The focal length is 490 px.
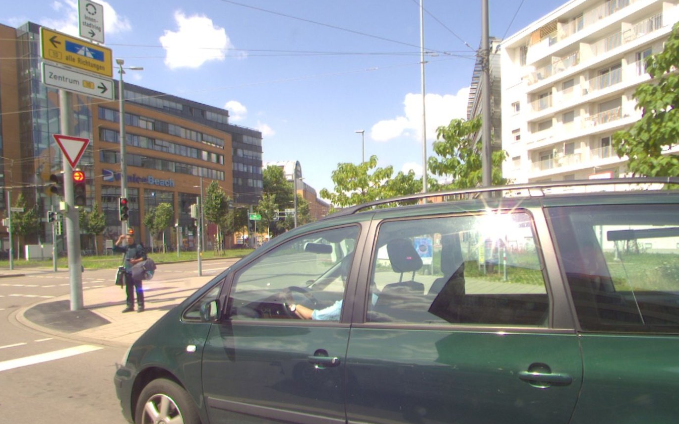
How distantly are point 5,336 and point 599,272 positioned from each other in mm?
9631

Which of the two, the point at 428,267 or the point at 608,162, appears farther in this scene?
the point at 608,162

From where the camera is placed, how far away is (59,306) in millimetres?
12018

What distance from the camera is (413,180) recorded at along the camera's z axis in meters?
36.3

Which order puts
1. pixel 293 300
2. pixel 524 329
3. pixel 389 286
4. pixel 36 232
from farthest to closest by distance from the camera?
pixel 36 232
pixel 524 329
pixel 293 300
pixel 389 286

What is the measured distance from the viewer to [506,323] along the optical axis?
3606mm

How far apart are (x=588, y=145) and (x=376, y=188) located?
2438 centimetres

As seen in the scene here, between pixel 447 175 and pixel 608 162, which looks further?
pixel 608 162

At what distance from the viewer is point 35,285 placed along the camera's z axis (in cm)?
1812

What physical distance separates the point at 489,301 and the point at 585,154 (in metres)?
44.5

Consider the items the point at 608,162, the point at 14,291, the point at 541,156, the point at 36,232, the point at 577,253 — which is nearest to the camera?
the point at 577,253

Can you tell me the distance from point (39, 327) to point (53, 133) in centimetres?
443

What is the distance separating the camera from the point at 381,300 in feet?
7.92

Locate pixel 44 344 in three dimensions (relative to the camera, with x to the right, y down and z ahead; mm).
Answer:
(-4739, 2048, 7683)

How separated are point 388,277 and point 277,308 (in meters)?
1.05

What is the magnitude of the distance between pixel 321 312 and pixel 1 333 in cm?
848

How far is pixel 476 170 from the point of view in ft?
64.7

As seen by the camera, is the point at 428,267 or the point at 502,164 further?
the point at 502,164

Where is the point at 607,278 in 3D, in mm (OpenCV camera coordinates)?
(1065, 255, 1924)

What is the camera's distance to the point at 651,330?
297cm

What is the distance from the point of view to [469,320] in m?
3.70

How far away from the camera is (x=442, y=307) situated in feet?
10.2

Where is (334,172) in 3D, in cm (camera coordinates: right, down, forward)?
(-29, -214, 2806)
